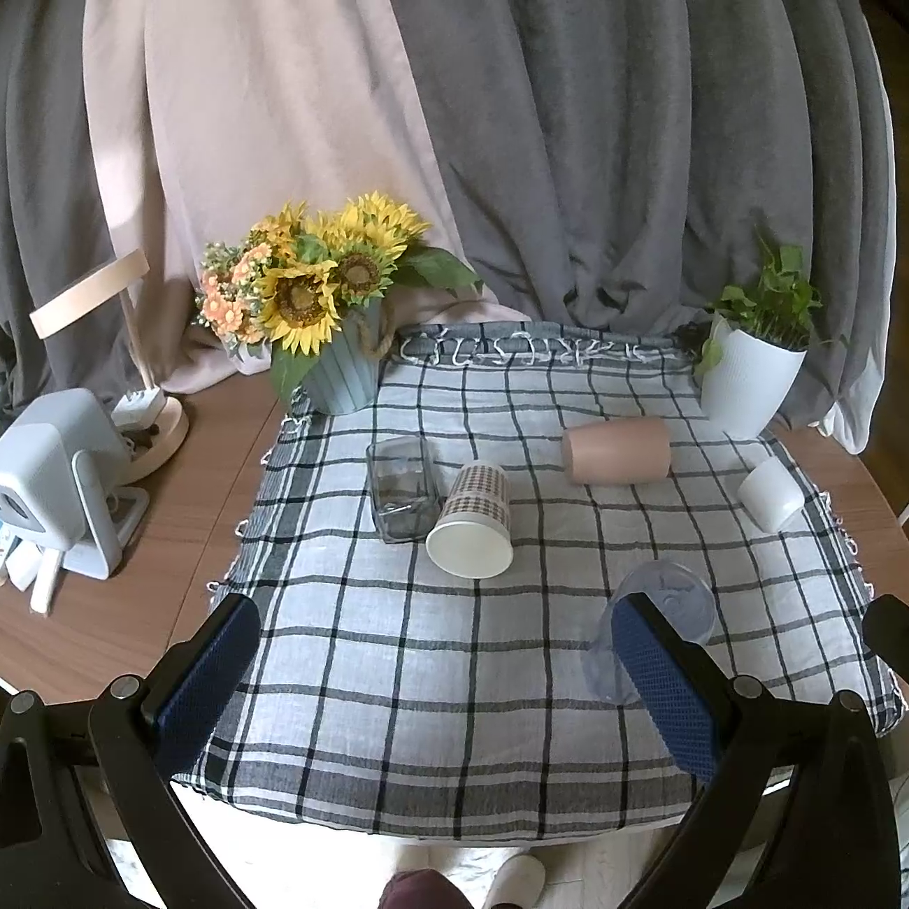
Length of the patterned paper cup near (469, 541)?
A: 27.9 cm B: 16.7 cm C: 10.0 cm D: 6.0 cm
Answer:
C
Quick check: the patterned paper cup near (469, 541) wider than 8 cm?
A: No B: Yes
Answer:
A
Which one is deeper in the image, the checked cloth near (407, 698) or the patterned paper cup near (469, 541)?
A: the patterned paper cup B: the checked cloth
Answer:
A
